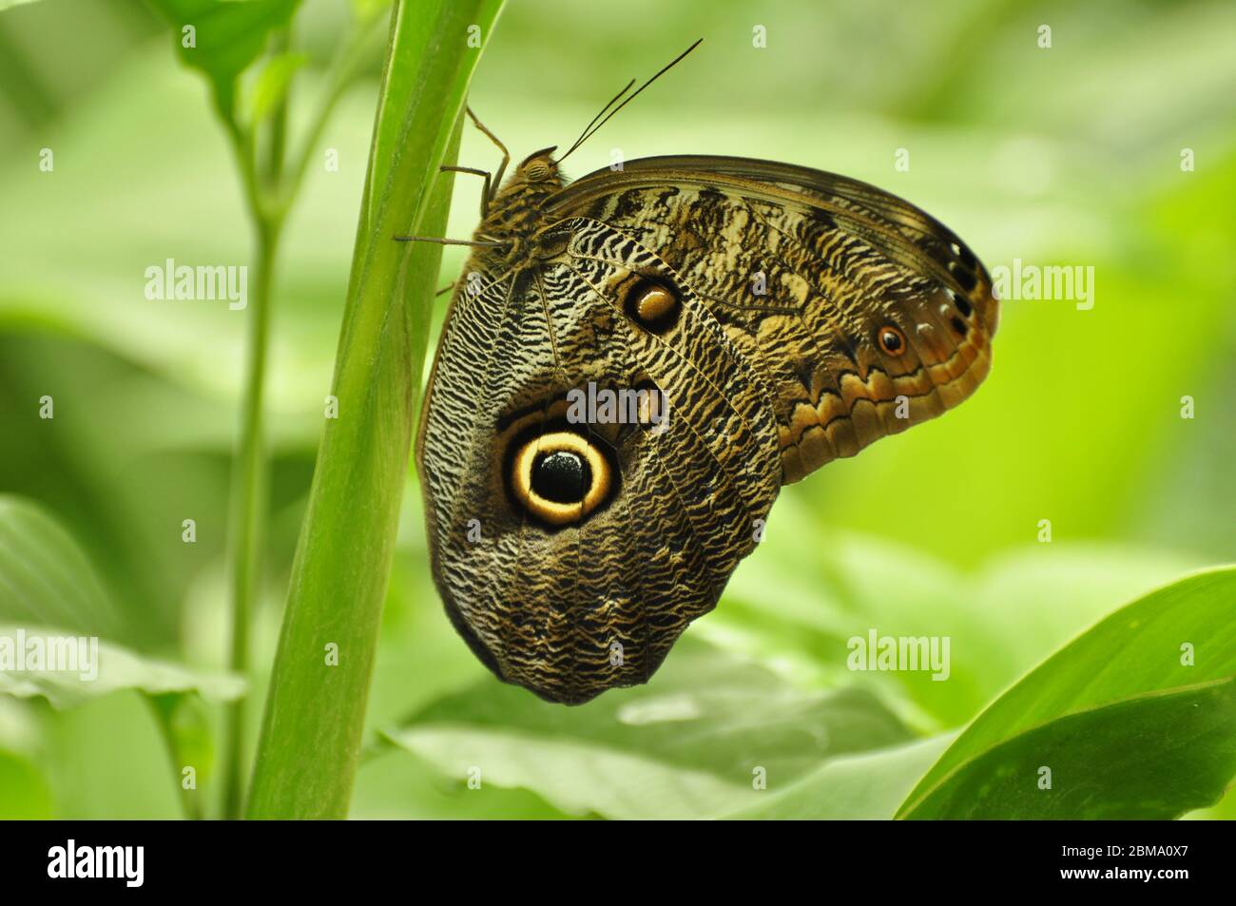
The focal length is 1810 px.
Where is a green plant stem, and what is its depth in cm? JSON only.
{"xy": [260, 325], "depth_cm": 30.1}
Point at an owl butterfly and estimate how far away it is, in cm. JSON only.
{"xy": [724, 374], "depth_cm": 30.2}
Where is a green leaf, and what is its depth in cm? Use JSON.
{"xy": [650, 740], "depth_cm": 30.8}
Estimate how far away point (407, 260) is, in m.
0.23
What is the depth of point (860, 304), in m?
0.30
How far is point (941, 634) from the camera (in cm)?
35.8
